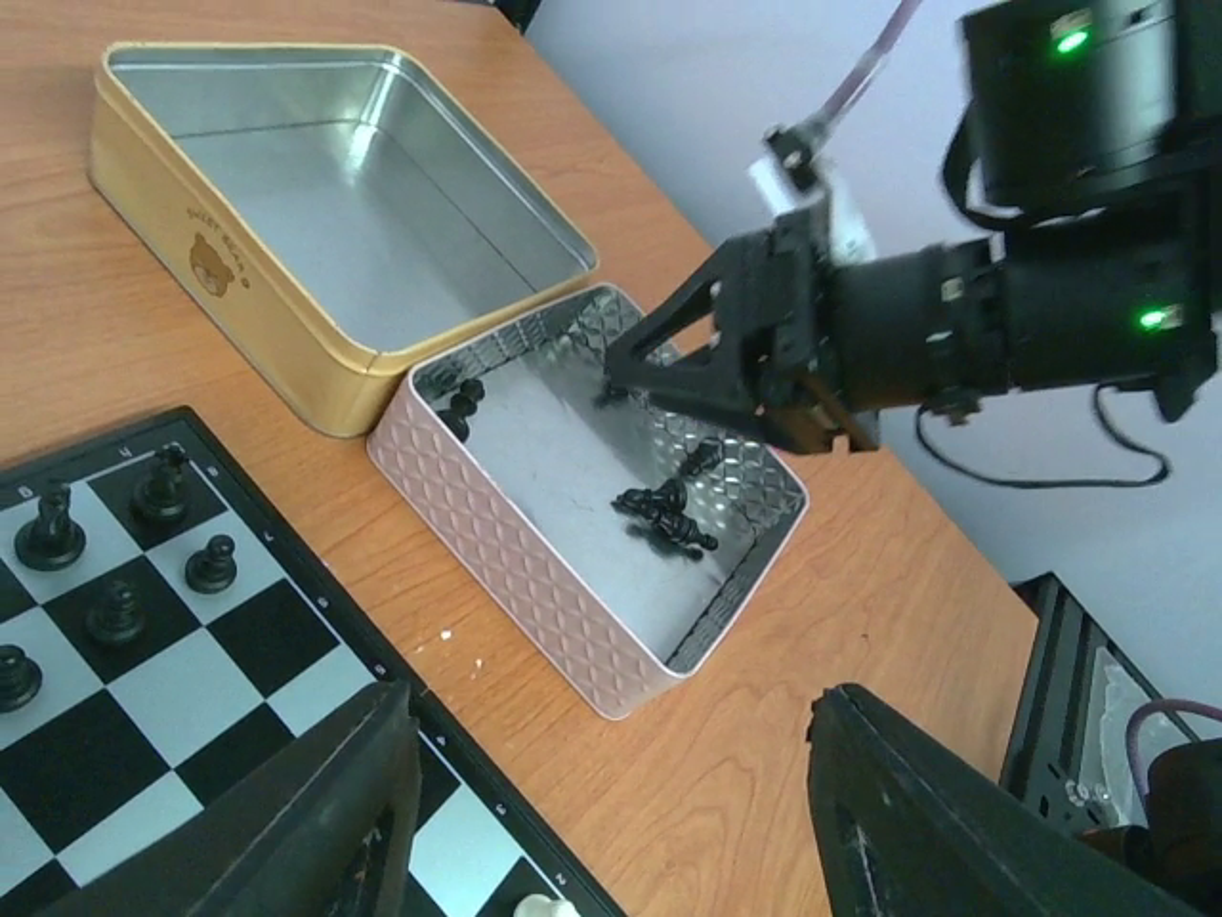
* **the pawn at (x=210, y=568) est. width (millimeters):** 15
* **estimated depth of the pawn at (x=210, y=568) (millimeters):** 243
